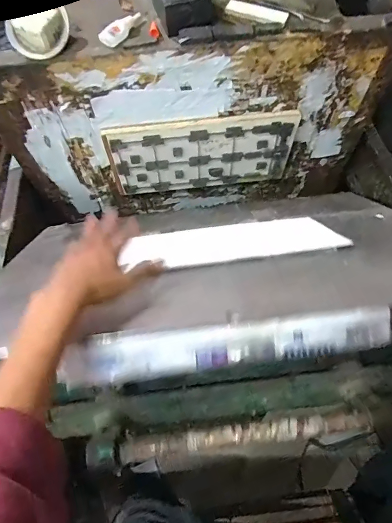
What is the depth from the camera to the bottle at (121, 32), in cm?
61.0
